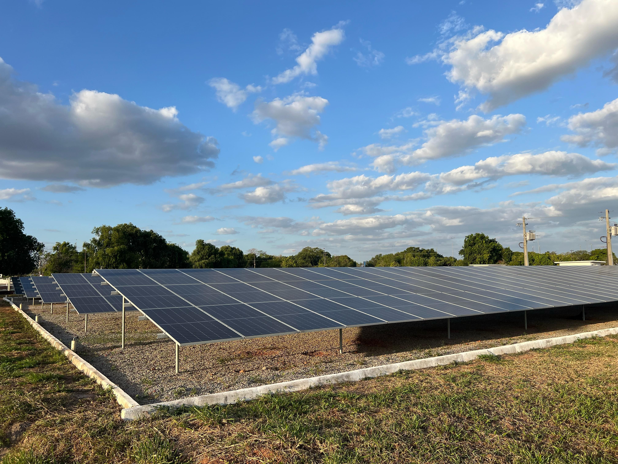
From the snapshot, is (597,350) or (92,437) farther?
(597,350)

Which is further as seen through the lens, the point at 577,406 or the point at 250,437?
the point at 577,406

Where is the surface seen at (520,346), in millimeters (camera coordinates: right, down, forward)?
(7018, 3795, 13344)

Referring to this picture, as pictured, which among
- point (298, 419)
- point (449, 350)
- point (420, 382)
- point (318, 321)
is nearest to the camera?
point (298, 419)

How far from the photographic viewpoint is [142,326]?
20641mm

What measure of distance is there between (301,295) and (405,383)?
6163 mm

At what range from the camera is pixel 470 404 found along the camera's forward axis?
7.90 meters

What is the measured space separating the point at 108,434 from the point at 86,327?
14.6m

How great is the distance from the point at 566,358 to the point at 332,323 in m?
7.16

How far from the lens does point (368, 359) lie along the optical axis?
1246 cm

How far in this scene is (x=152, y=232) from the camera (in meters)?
62.8

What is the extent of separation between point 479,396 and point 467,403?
698 mm

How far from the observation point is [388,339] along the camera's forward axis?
53.1ft

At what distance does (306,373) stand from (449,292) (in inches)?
377

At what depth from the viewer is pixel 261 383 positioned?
32.1 ft

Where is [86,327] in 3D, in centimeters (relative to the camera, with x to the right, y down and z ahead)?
(-1059, 452, 1916)

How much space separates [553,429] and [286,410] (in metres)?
4.58

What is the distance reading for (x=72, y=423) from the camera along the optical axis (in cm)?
711

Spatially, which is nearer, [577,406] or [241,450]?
[241,450]

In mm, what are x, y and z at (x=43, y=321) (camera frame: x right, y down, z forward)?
(-14856, 5029, 22578)

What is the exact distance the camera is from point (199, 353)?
44.0ft

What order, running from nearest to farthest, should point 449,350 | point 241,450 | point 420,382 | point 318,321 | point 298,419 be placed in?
1. point 241,450
2. point 298,419
3. point 420,382
4. point 318,321
5. point 449,350

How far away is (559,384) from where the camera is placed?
934 centimetres
